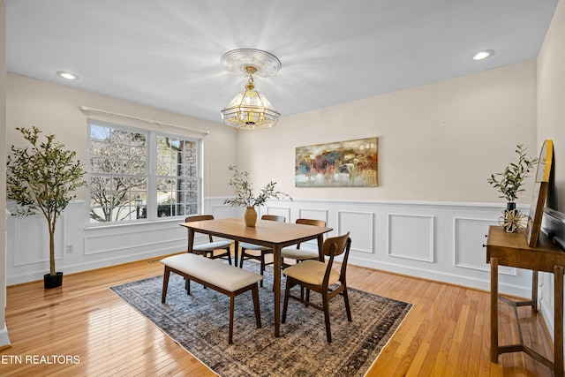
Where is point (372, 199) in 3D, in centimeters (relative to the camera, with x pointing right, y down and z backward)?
(139, 18, -392)

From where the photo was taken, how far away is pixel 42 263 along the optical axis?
3330 mm

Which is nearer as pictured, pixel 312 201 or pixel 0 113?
pixel 0 113

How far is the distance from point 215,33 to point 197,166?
326 centimetres

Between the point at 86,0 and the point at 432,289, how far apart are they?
171 inches

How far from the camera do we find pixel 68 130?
3557 mm

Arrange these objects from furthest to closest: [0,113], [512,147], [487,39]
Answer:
1. [512,147]
2. [487,39]
3. [0,113]

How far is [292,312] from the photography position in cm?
248

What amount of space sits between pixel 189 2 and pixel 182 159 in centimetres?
339

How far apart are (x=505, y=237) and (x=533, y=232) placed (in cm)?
39

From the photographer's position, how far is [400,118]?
3.66m

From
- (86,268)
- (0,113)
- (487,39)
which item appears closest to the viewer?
(0,113)

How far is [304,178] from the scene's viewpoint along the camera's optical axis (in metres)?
4.69

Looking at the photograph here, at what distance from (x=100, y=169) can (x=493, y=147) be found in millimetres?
5366

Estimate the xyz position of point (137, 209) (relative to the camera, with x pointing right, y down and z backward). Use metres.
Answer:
(-2.47, 0.36, -4.34)

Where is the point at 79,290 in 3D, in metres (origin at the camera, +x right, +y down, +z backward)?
(-2.38, 1.20, -3.00)

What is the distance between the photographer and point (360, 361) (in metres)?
1.79

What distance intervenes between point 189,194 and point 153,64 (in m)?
2.69

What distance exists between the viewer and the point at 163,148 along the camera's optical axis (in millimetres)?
4680

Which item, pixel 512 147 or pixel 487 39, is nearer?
pixel 487 39

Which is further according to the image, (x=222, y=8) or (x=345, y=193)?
(x=345, y=193)

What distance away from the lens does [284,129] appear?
16.4ft

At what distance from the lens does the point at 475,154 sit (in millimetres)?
3102
